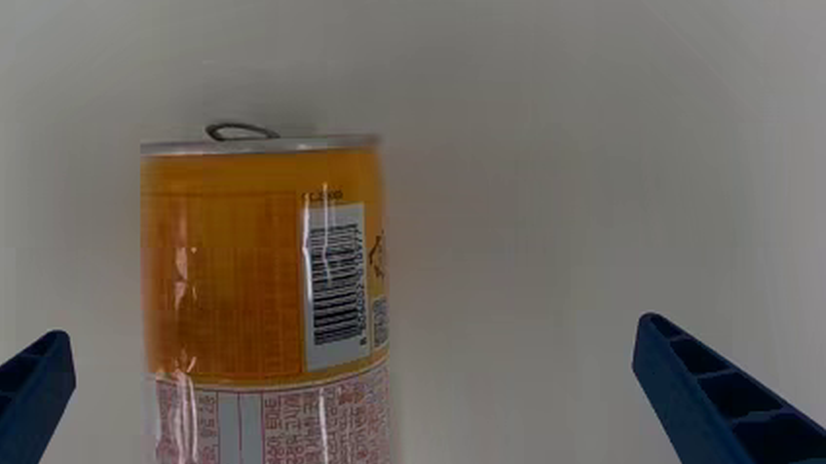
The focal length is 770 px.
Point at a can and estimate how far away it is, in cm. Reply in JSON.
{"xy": [265, 293], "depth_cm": 14.4}
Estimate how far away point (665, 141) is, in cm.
18.8
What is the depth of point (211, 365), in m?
0.145
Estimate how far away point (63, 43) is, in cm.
20.0
